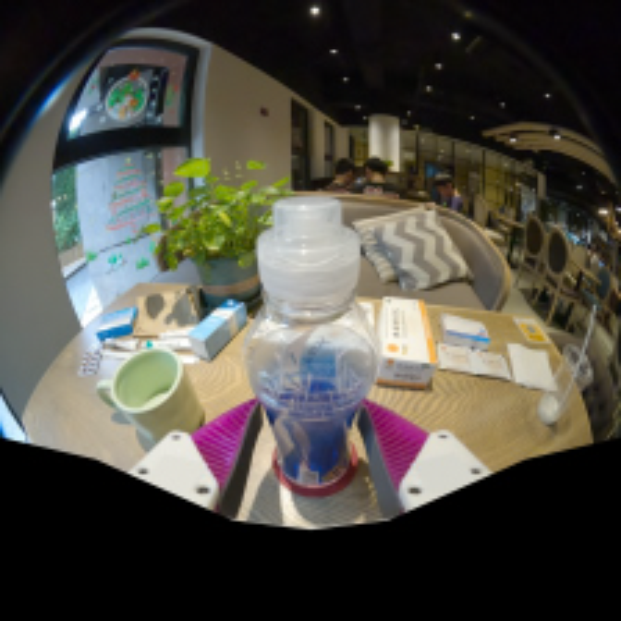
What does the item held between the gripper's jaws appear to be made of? It appears to be made of clear plastic.
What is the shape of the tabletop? Rounded
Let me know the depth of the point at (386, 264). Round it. ~1.1 m
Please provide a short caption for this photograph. Gripper holding a bottle in a café
